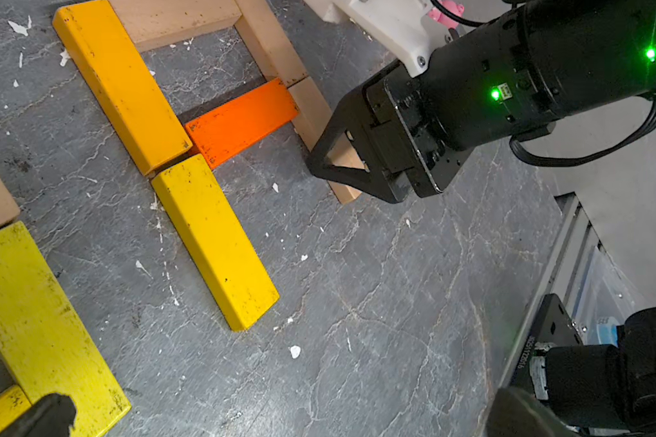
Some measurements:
<question>How wide is the orange bar at <240, 123> from the gripper's point of view in millimetres?</question>
<answer>29 mm</answer>
<question>Tell me how far into the scene the orange bar at <240, 123> sits, measured from the camera. Use millimetres.</question>
<answer>270 mm</answer>
<question>Estimate the distance between the camera and the yellow bar at <4, 276>. Use millimetres.</question>
<answer>172 mm</answer>
